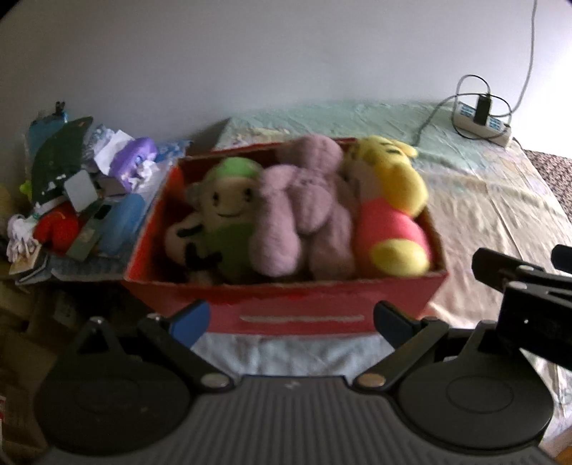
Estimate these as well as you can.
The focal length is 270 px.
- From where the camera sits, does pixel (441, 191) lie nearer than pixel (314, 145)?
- No
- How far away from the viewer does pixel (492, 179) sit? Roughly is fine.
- 418 millimeters
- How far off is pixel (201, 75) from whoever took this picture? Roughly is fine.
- 567 millimeters
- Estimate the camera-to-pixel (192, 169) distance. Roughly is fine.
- 337 millimeters
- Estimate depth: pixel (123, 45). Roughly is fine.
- 454 millimeters
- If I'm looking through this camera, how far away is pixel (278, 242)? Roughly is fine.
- 196 millimeters
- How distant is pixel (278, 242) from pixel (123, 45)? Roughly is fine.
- 729 millimeters
